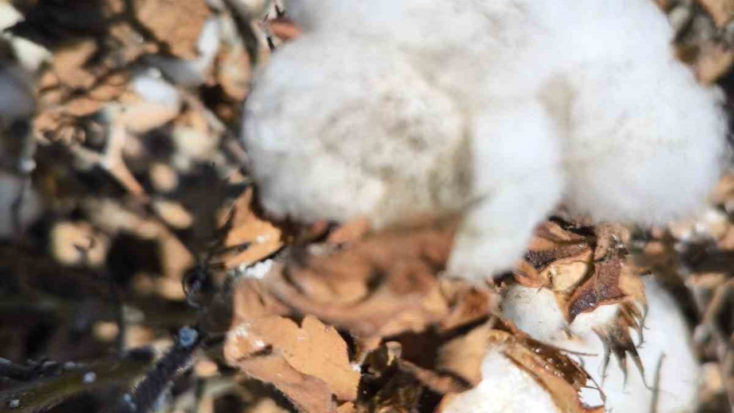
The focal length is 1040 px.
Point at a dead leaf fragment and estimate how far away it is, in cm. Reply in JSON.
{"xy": [295, 359], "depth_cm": 21.1}
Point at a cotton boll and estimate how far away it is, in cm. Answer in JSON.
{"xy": [354, 136], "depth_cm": 17.0}
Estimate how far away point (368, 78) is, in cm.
17.2
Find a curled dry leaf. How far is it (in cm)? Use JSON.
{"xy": [371, 282], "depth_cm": 18.1}
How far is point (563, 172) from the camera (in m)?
0.18
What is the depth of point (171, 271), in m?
0.26
